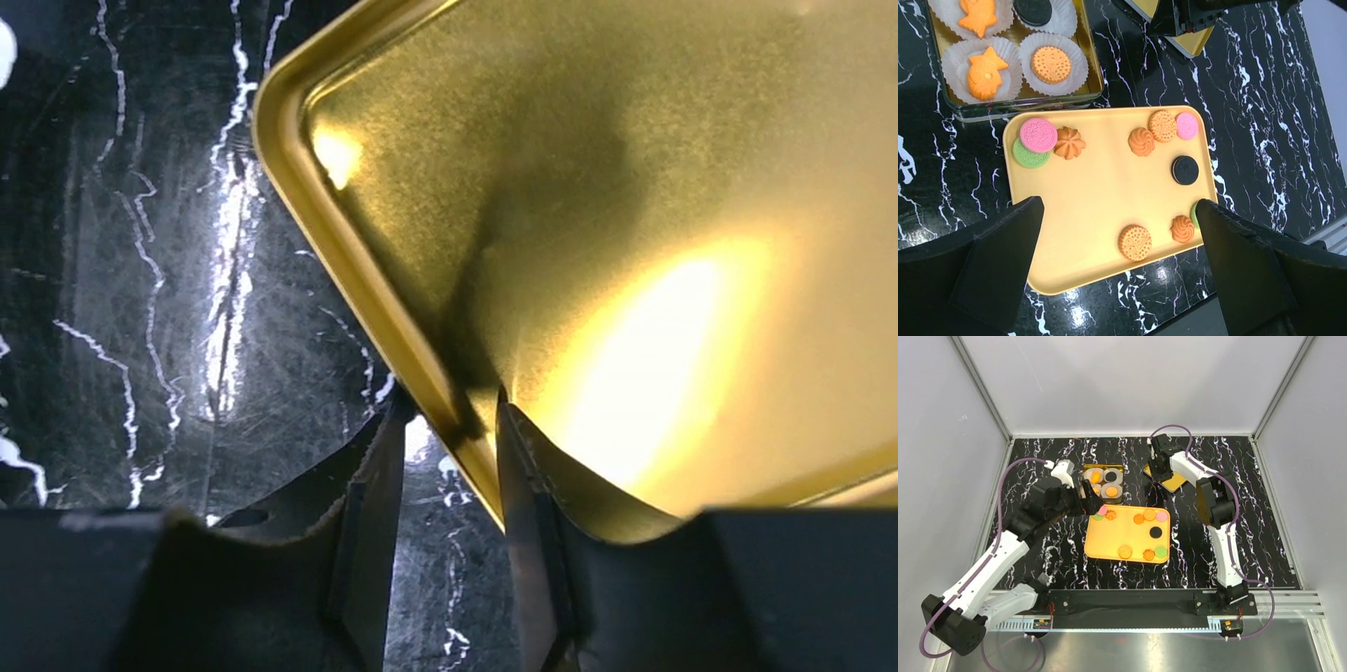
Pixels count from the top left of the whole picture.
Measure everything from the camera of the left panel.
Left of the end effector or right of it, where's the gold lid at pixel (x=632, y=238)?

right

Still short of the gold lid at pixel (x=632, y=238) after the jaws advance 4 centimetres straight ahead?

No

